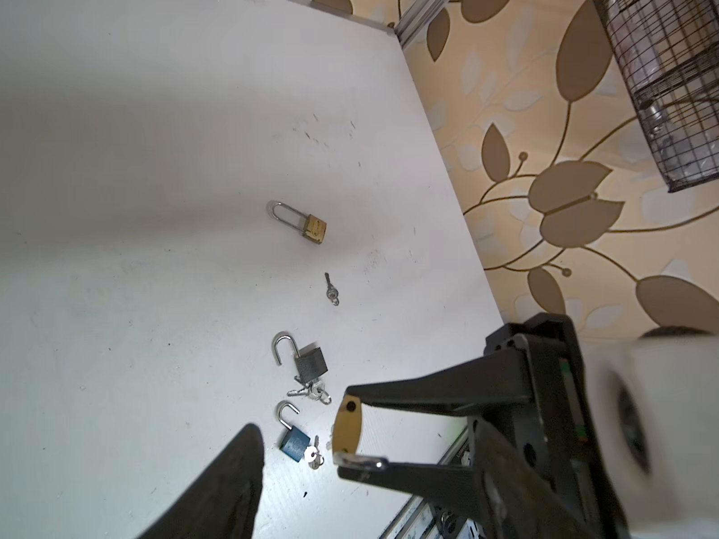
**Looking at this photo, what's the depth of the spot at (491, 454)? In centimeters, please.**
7.9 cm

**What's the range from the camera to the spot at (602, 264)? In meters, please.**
0.534 m

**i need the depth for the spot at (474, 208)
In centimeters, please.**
68.5 cm

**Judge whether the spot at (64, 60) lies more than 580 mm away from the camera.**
no

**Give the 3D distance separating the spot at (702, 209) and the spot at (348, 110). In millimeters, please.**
558 mm

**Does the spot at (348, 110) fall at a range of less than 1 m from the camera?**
yes

